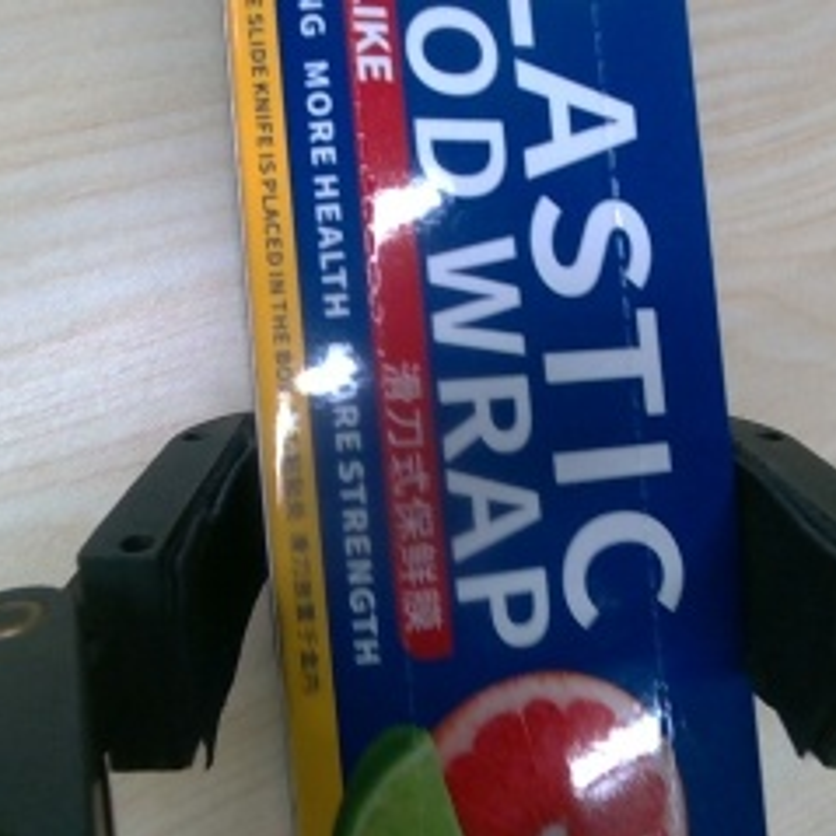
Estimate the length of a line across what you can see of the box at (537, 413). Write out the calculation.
True size ~ 5.0 cm
Opposite edges: (263, 438), (723, 397)
Size in pixels = sqrt((723 - 263)**2 + (438 - 397)**2) = 462 px
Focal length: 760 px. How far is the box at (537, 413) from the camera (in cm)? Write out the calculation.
Depth = focal length * true size / size in pixels = 760 * 5.0 / 462 = 8.2 cm
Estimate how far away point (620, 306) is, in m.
0.083
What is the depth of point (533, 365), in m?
0.081
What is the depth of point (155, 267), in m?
0.122
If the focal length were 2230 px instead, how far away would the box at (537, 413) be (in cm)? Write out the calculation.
Depth = focal length * true size / size in pixels = 2230 * 5.0 / 462 = 24.1 cm
